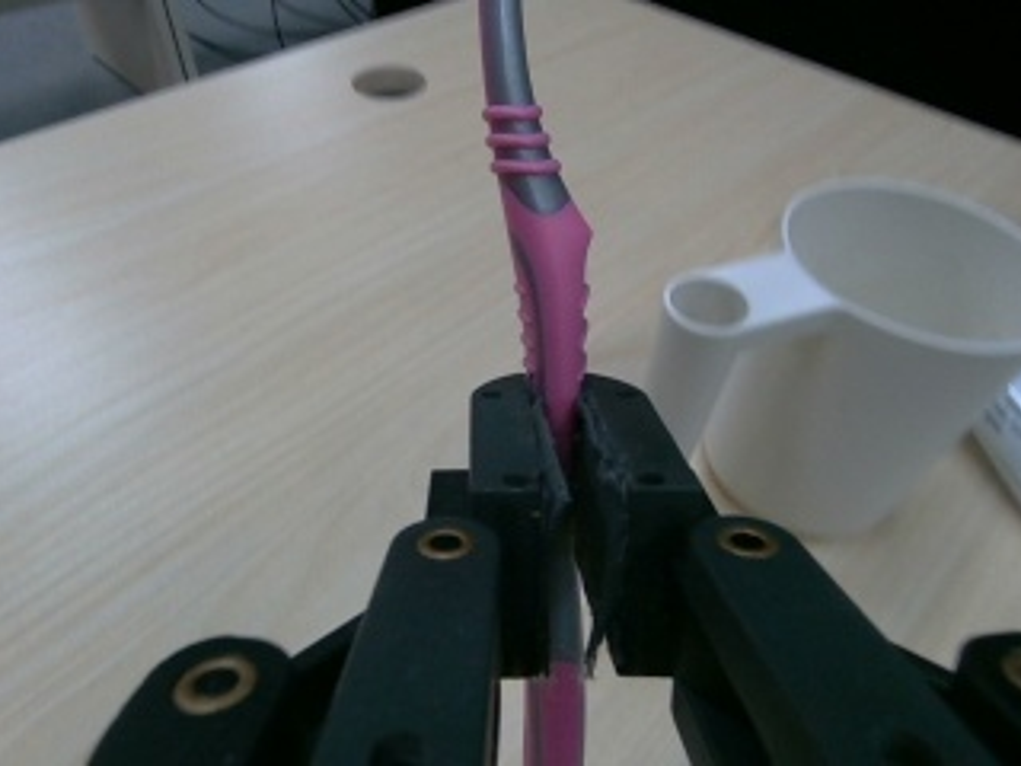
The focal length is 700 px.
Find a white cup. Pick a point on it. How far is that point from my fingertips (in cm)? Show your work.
Where the fingertips would meet: at (556, 429), depth ≈ 11.4 cm
White cup: at (882, 343), depth ≈ 17.2 cm
Forward = object depth − fingertip depth = 17.2 − 11.4 = 5.8 cm
Right of the fingertips ≈ 8.6 cm
Down from the fingertips ≈ -1.8 cm
Straight-line distance = √(forward² + right² + down²) = √(5.8² + 8.6² + (-1.8)²) = 10.5 cm
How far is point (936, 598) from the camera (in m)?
0.227
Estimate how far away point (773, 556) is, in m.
0.067
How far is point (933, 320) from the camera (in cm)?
22.4
